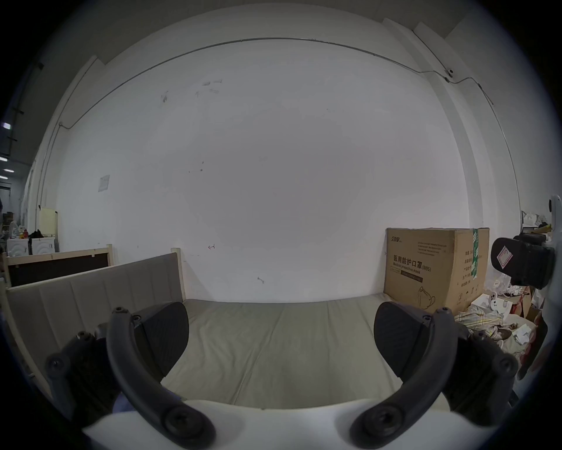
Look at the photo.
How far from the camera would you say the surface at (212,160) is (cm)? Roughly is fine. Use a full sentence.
The estimated depth of the surface at (212,160) from the camera is 107 cm.
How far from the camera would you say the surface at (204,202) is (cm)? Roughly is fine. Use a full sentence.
The estimated depth of the surface at (204,202) from the camera is 107 cm.
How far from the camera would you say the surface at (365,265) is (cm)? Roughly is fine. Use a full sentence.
The estimated depth of the surface at (365,265) from the camera is 108 cm.
